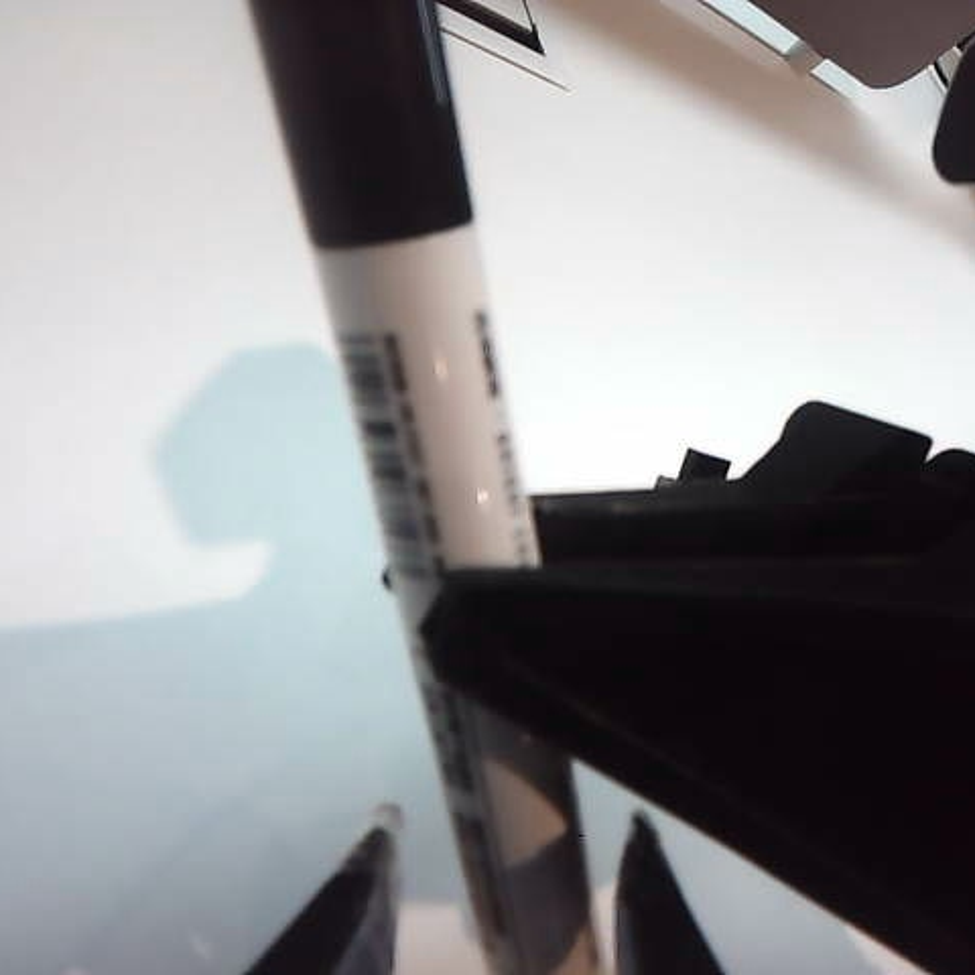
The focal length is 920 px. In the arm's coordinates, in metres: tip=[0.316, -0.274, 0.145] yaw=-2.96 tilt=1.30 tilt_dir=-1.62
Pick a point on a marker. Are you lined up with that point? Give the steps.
Marker: at (356, 66)
Where the gripper would land if lowered straight down: (506, 859)
Gap right in the image: about -0.050 m
Gap up in the image: about 0.032 m
Image right, in the arm's axes = (cos(yaw), sin(yaw)) = (cos(-2.96), sin(-2.96)) = (-0.984, -0.181)
Image up, in the arm's axes = (-sin(yaw), cos(yaw)) = (0.181, -0.984)
Move = gap right * image right + gap up * image up = -0.050 * (-0.984, -0.181) + 0.032 * (0.181, -0.984) = (0.055, -0.022) m
Goal = tip + move = (0.316, -0.274) + (0.055, -0.022) = (0.371, -0.296) m
Distance to move = sqrt(0.055^2 + (-0.022)^2) = 0.059 m
Lined up (within 0.02 m)? 0.059 >= 0.02, so no
